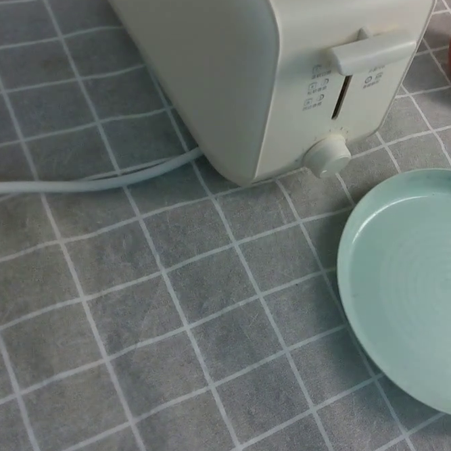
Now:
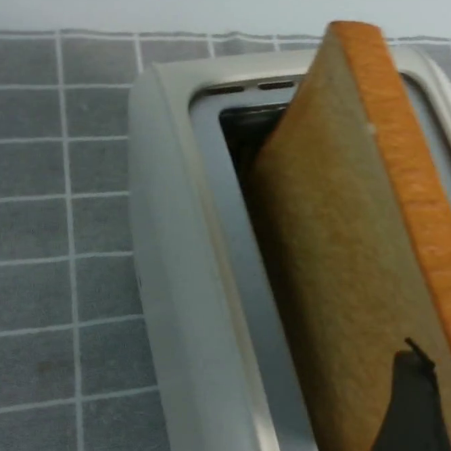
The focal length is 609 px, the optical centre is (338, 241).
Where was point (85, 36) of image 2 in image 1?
out of view
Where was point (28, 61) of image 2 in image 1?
out of view
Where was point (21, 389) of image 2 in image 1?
[36, 75]
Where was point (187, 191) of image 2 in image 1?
out of view
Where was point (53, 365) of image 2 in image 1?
[53, 61]
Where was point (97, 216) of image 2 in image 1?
out of view
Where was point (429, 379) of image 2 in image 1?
on the gripper
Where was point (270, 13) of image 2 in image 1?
out of view
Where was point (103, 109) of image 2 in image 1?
out of view
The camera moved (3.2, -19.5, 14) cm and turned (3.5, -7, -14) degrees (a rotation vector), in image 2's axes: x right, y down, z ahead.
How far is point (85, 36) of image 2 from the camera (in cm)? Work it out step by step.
In image 1: out of view, so can't triangulate
Depth ≈ 39.7 cm
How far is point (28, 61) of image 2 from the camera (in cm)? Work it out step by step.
In image 1: out of view, so can't triangulate
Depth ≈ 37.9 cm
